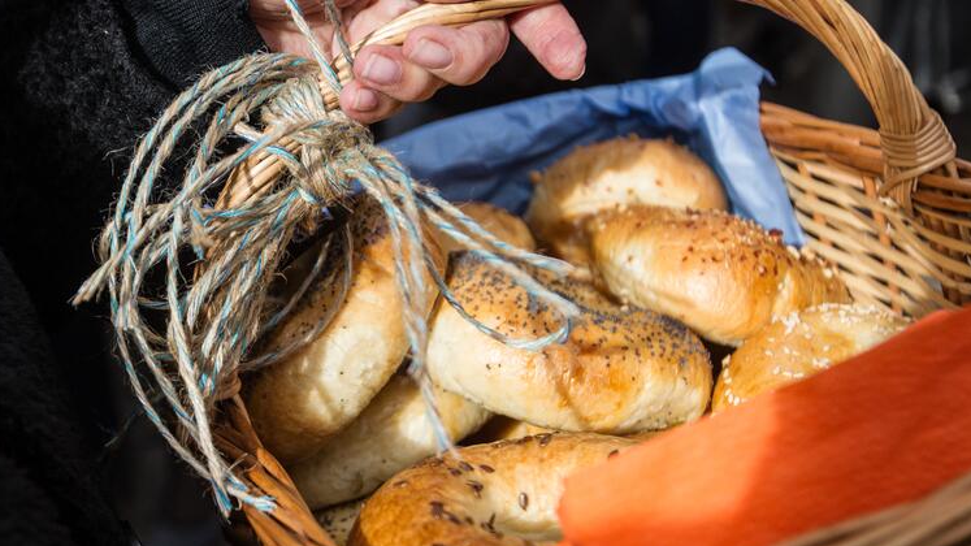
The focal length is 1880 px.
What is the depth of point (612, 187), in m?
0.752
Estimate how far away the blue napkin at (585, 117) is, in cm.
76.2
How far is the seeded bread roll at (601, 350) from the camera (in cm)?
65.8
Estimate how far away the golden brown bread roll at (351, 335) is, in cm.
65.0
